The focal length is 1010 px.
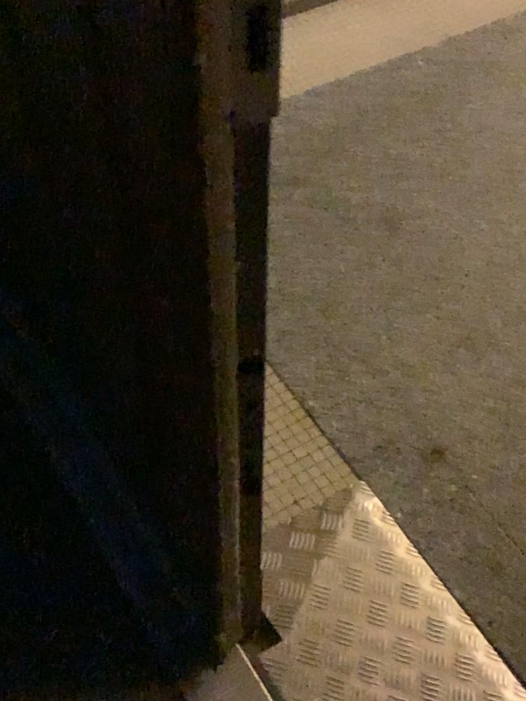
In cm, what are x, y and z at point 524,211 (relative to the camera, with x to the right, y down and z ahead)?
(53, -28, 202)

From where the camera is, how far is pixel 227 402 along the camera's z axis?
0.95 m

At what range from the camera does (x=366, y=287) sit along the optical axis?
74.2 inches

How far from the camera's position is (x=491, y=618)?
57.7 inches

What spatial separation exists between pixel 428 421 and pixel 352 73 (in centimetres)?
97

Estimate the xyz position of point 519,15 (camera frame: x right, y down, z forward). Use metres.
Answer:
(0.64, -0.83, 2.48)

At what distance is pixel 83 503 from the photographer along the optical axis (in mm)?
1516

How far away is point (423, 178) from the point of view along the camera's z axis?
2.08 meters

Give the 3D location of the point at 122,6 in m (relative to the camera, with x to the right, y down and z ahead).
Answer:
(-0.10, -0.24, 0.71)

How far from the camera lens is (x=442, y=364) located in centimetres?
177

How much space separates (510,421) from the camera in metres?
1.69

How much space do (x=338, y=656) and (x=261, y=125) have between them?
892 mm

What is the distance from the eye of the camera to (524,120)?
2209 millimetres

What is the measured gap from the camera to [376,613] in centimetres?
145
